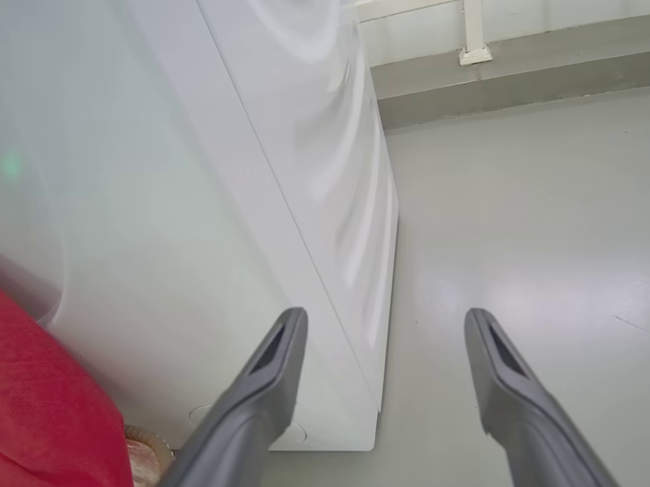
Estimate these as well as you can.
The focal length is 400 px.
Estimate depth: the surface at (57, 114). A rough figure will do.
Answer:
From the viewpoint of this photo, the surface at (57, 114) is 18 cm away.
Which lies at the greater depth: the surface at (41, 104) or the surface at (136, 444)?
Answer:
Of the surface at (41, 104) and the surface at (136, 444), the camera is farther from the surface at (136, 444).
Does the surface at (196, 284) appear deeper in the image than the surface at (317, 58)? Reply YES or NO.
Answer:
NO
Compared with the surface at (326, 162), is the surface at (496, 375) farther from the camera? Reply YES or NO.
Answer:
NO
Distance from the surface at (317, 58) to the surface at (196, 284)? A rough figure will do.
Answer:
The segment joining the surface at (196, 284) and the surface at (317, 58) has a length of 22 cm.
